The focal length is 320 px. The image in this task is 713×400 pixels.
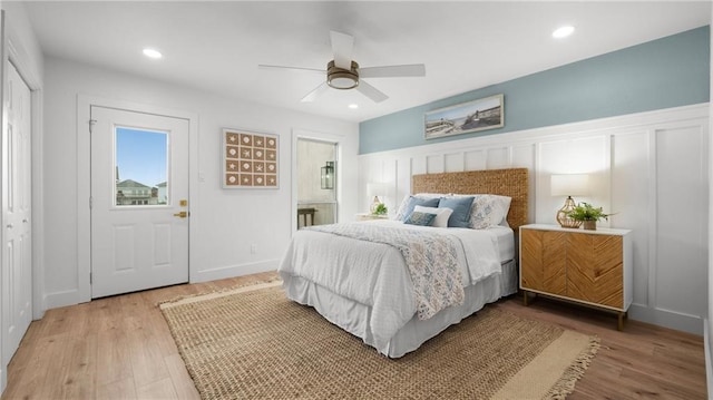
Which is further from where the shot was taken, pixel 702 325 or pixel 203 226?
pixel 203 226

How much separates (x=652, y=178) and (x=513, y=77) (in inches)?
65.9

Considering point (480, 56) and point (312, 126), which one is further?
point (312, 126)

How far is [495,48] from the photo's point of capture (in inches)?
114

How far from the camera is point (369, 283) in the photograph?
225cm

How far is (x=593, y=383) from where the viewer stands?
188cm

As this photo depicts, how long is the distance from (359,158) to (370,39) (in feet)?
10.2

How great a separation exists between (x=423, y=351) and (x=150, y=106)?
12.5 ft

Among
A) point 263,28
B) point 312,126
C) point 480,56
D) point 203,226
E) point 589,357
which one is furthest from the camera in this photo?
point 312,126

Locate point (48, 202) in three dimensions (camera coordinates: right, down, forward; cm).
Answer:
(-298, 2, 308)

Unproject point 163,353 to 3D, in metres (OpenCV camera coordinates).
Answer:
(-1.36, 1.08, 2.23)

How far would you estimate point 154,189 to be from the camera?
12.2ft

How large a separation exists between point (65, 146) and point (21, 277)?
1349 millimetres

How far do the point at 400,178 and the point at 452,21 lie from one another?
9.00 feet

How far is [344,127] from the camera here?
5.57m

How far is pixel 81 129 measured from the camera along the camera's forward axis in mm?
3244

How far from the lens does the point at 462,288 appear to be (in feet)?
8.32

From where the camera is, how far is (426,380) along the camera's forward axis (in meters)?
1.88

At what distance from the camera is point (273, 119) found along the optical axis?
4688 millimetres

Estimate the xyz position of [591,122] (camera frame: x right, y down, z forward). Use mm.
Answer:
(2269, -755, 3080)

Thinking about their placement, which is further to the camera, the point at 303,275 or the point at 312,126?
the point at 312,126

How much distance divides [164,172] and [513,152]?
4.11 m

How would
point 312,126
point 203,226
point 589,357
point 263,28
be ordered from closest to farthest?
point 589,357
point 263,28
point 203,226
point 312,126
